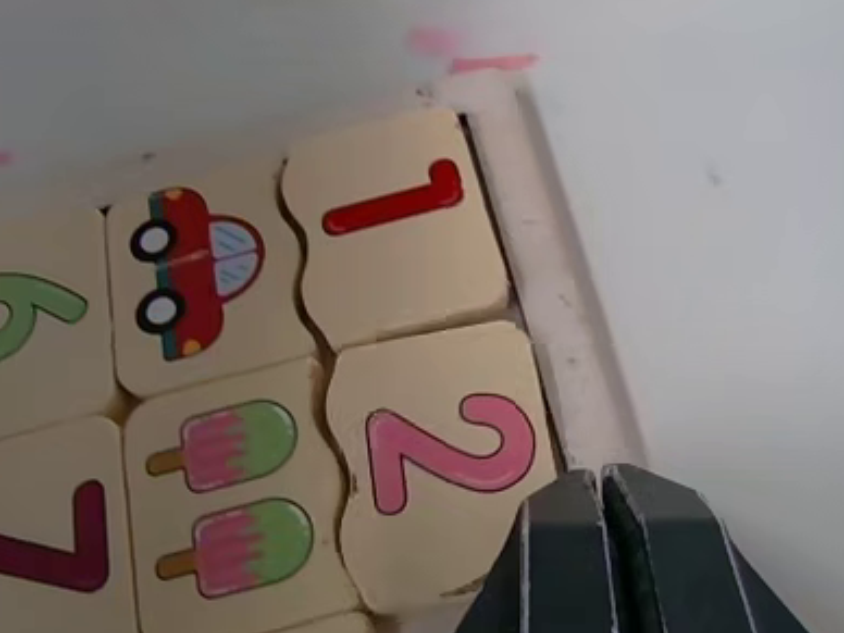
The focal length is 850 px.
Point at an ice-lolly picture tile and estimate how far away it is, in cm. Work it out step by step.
Position in the image: (388, 203)
Endpoints: (307, 247), (485, 206)
Span in the image = sqrt((485 - 307)^2 + (247 - 206)^2) = 183 px
True span ≈ 2.6 cm
Distance from the camera = focal length * true span / span in the image = 850 * 2.6 / 183 = 12.1 cm
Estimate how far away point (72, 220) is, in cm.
12.8
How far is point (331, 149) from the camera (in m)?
0.128
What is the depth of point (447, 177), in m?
0.124
